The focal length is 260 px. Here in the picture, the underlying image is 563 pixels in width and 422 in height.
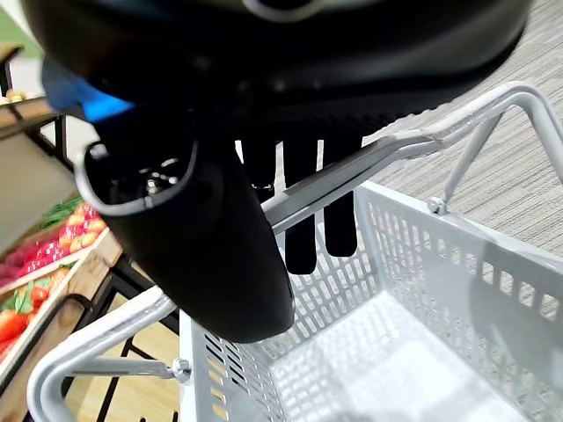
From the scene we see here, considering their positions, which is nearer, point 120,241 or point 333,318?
point 120,241

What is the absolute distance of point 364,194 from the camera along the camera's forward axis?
31.7 cm

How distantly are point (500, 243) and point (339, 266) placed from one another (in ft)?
0.671

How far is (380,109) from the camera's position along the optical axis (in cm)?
6.0

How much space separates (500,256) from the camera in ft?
0.568

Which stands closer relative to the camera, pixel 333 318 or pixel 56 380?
pixel 56 380

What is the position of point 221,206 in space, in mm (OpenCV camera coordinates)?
(-14, -3, 61)

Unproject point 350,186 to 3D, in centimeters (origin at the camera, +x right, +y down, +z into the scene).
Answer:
(2.6, -1.2, 9.9)

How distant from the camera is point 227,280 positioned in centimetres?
7.1

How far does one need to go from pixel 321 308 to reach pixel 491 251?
0.758 feet

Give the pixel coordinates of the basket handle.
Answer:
(370,162)

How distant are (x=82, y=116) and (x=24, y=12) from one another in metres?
0.020

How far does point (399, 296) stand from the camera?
33.9 centimetres

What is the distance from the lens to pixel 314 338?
0.371 meters

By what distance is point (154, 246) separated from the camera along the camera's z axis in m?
0.061

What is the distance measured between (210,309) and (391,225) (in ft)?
0.835

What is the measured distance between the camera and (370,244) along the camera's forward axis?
0.348 meters

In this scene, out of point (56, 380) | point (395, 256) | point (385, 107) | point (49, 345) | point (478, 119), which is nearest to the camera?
point (385, 107)
